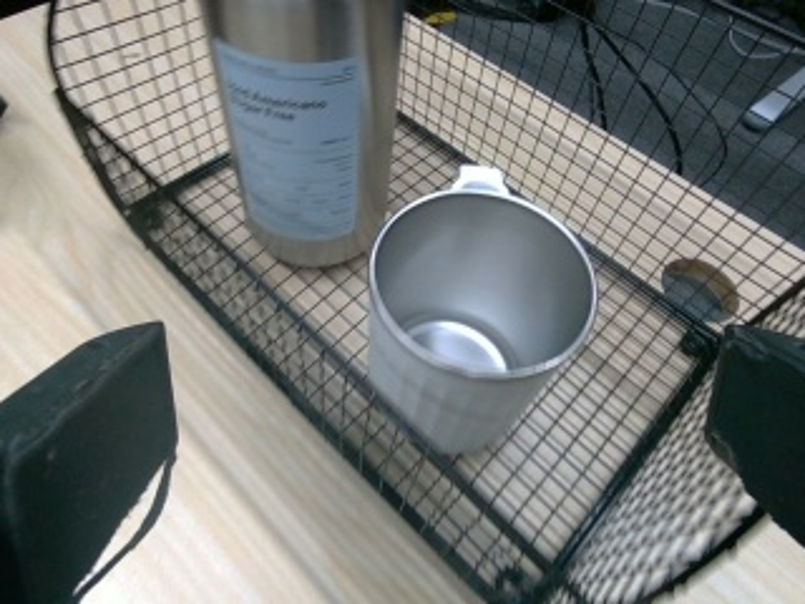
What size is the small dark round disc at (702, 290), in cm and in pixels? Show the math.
True size ≈ 5.0 cm
Opposite edges: (664, 268), (735, 310)
Size in the image = √((735 − 664)² + (310 − 268)²) = 82 px
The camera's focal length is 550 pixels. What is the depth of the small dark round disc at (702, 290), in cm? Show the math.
Depth = focal length × true size / size in the image = 550 × 5.0 / 82 = 33.5 cm
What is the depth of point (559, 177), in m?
0.395
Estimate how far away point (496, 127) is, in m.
0.420
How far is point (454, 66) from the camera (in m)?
0.454
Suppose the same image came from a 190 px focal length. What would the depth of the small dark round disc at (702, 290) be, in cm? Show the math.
Depth = focal length × true size / size in the image = 190 × 5.0 / 82 = 11.6 cm
